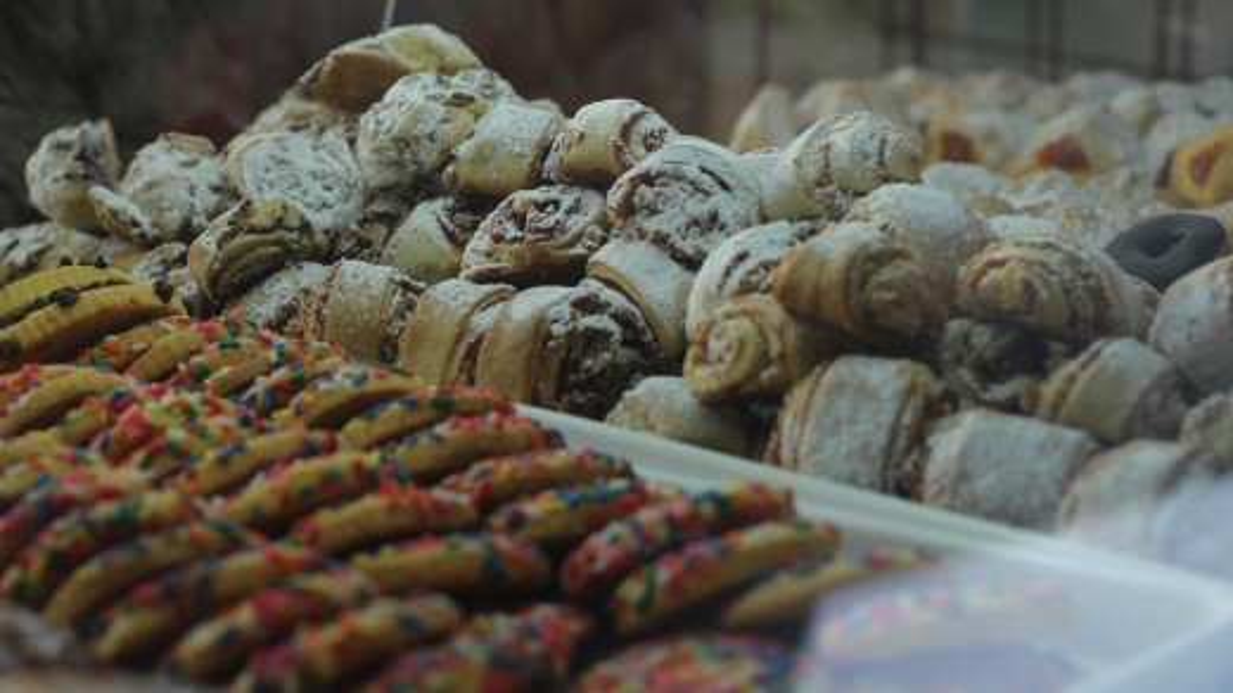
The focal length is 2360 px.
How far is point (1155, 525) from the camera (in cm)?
64.5
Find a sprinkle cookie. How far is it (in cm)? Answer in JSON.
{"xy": [667, 532], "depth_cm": 61.4}
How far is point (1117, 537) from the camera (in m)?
0.644
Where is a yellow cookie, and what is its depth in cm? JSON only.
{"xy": [193, 596], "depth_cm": 58.2}
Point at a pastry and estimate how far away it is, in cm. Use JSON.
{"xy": [712, 570], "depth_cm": 59.5}
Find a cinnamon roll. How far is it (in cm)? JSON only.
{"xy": [1053, 290], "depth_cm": 73.8}
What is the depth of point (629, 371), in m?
0.846
